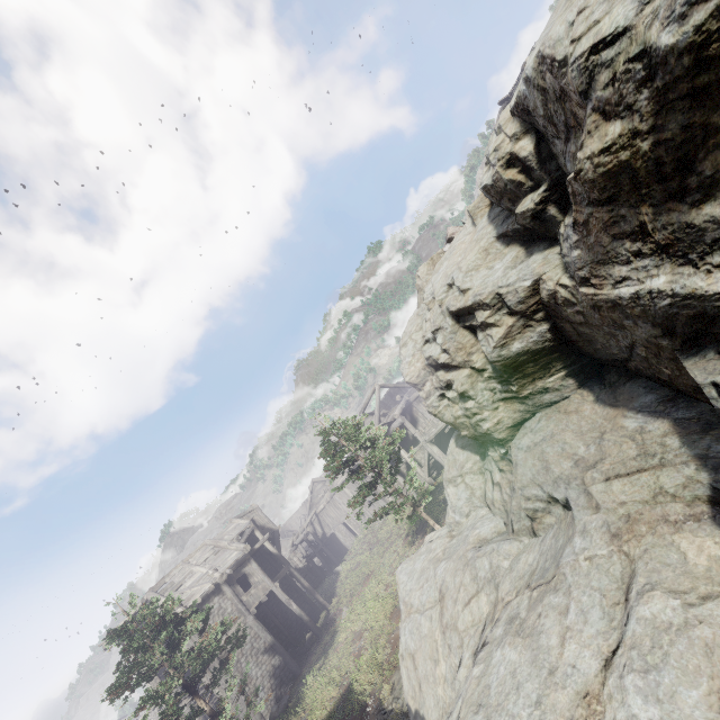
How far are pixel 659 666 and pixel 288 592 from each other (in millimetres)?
30587

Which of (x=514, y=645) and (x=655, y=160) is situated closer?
(x=655, y=160)

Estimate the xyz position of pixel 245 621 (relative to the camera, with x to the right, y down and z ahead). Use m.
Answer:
(-7.02, 16.09, 22.14)

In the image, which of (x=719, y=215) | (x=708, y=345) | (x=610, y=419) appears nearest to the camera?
(x=719, y=215)

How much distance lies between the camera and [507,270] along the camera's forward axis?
5.90 meters

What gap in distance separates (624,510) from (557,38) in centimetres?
539

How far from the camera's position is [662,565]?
4.02 metres

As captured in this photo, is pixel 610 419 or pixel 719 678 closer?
pixel 719 678

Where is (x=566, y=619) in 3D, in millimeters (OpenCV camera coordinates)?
(2520, 3165, 4395)

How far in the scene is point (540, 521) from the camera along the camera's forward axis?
6.56 m

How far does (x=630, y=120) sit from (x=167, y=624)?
2032 cm

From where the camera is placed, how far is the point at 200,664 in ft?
48.1

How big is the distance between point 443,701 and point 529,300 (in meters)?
8.14

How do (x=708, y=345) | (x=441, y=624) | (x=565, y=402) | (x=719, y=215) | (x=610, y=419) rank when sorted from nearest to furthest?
(x=719, y=215)
(x=708, y=345)
(x=610, y=419)
(x=565, y=402)
(x=441, y=624)

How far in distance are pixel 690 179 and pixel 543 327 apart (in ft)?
10.8

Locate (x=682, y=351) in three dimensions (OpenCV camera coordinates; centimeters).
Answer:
(341, -9, 381)

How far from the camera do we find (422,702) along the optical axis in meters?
8.10

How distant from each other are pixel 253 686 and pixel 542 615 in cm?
2314

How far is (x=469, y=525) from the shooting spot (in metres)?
9.72

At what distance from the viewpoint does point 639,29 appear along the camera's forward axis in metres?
2.41

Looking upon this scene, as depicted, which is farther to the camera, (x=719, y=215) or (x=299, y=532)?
(x=299, y=532)

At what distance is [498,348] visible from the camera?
20.9 feet

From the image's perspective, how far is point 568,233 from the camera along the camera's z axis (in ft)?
14.3
